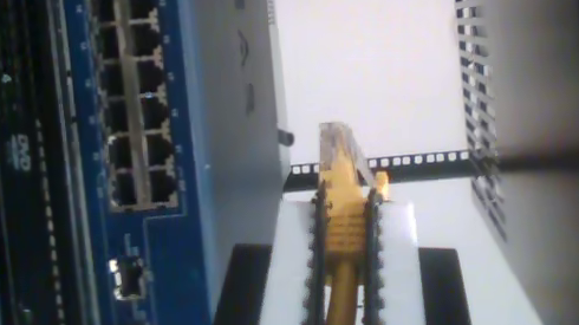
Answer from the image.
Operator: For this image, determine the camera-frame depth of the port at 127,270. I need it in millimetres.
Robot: Maybe 273 mm.
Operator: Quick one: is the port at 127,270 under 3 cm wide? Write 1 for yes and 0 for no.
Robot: 1
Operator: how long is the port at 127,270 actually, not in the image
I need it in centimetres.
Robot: 1.6 cm, roughly.
